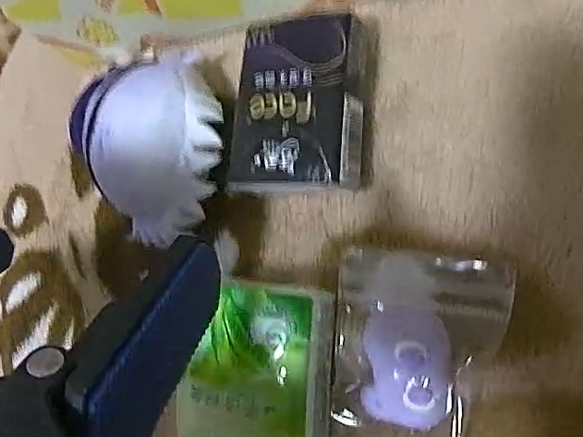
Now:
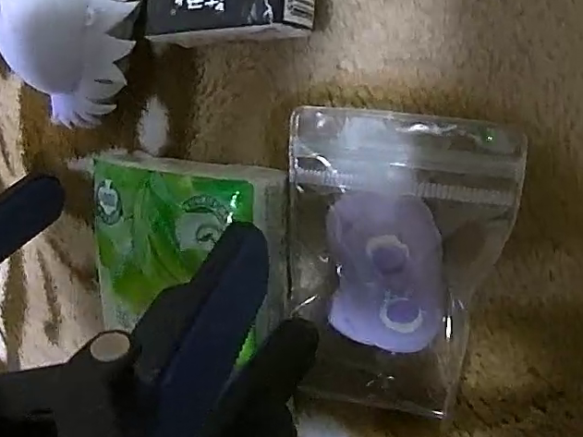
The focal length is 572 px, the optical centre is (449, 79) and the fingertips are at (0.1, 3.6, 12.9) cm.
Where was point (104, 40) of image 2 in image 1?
[190, 182]
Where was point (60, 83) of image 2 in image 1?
[149, 211]
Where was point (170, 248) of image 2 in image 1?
[244, 342]
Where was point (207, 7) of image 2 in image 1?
[280, 168]
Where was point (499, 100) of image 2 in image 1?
[496, 244]
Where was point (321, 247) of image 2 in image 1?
[359, 350]
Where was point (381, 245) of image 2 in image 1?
[405, 348]
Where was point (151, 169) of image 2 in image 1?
[231, 284]
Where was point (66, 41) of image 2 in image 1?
[158, 179]
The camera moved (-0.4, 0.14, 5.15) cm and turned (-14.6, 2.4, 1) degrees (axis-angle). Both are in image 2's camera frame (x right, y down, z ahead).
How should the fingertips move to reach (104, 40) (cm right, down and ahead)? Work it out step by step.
Same point in image 1: (190, 182)
Lens distortion: too large to triangulate
Depth ≈ 14.9 cm
Right of the camera ≈ -10.4 cm
Down from the camera ≈ -1.2 cm
Offset = (right, down, depth) - fingertips = (-10.4, -1.2, 14.9) - (0.1, 3.6, 12.9) = (-10.5, -4.8, 2.0) cm
Is that point where the fingertips would close? no
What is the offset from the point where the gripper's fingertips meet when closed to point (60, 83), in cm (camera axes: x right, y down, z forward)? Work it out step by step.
Same point in image 1: (149, 211)
Lens distortion: too large to triangulate
Depth ≈ 15.2 cm
Right of the camera ≈ -12.5 cm
Down from the camera ≈ 0.1 cm
Offset = (right, down, depth) - fingertips = (-12.5, 0.1, 15.2) - (0.1, 3.6, 12.9) = (-12.6, -3.5, 2.3) cm
Is that point where the fingertips would close? no
